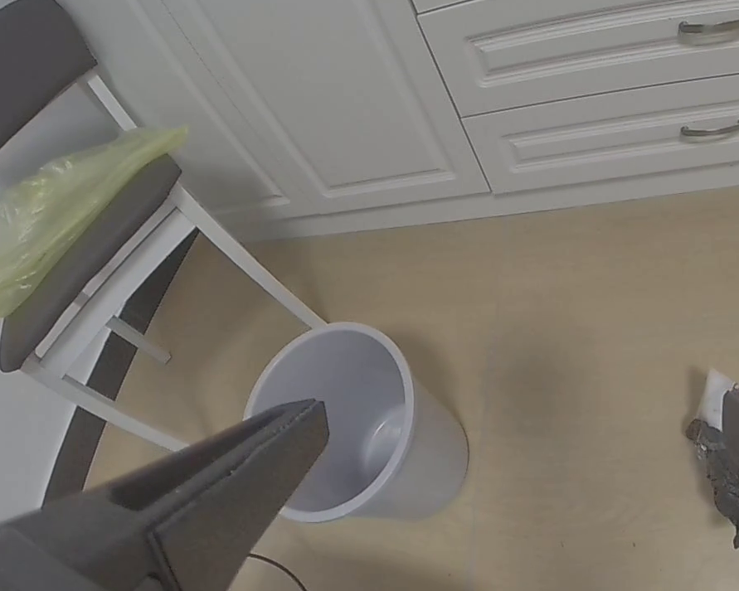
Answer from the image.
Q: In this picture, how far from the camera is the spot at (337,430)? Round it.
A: around 67 centimeters
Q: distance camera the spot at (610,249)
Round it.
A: around 65 centimeters
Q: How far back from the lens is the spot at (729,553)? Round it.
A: around 37 centimeters
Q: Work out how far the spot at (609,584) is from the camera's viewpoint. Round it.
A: around 44 centimeters
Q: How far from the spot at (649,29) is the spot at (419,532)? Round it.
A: around 76 centimeters
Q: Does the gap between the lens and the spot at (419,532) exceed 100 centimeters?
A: no
